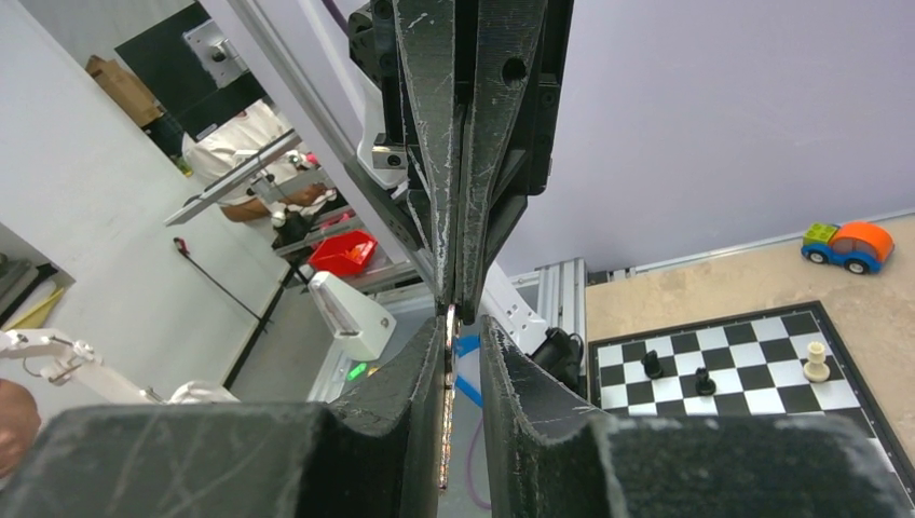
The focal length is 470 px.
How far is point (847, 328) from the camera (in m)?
0.600
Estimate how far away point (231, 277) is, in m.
2.848
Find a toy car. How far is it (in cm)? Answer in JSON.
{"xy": [852, 245], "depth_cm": 63.8}
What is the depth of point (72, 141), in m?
2.243
